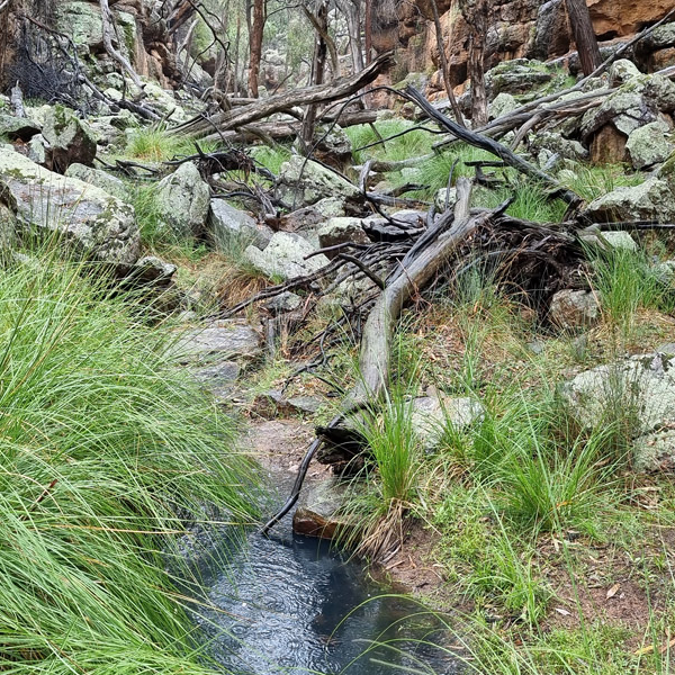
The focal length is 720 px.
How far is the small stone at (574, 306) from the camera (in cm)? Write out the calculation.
Endpoints: (549, 308), (600, 308)
True size ≈ 33.0 cm
Apparent size = 600 − 549 = 51 px
Depth = focal length × true size ÷ apparent size = 720 × 33.0 ÷ 51 = 465.9 cm
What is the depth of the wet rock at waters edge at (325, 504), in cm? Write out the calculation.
Endpoints: (329, 476), (329, 540)
True size ≈ 28.4 cm
Apparent size = 540 − 476 = 64 px
Depth = focal length × true size ÷ apparent size = 720 × 28.4 ÷ 64 = 319.5 cm
